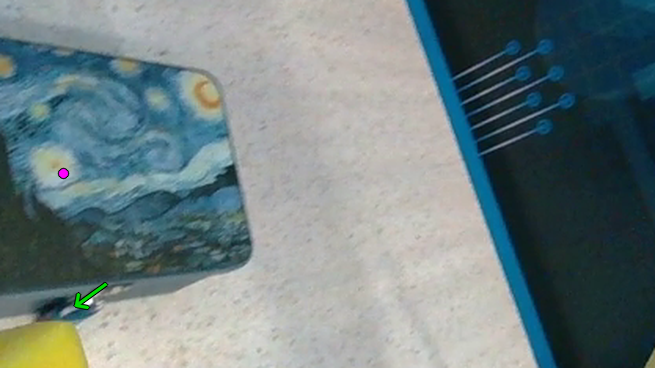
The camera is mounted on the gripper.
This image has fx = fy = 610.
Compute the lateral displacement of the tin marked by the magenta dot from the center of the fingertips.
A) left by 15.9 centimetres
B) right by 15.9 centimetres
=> A
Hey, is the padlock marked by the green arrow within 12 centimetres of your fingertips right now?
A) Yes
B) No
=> B
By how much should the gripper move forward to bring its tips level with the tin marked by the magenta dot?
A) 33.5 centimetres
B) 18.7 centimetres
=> B
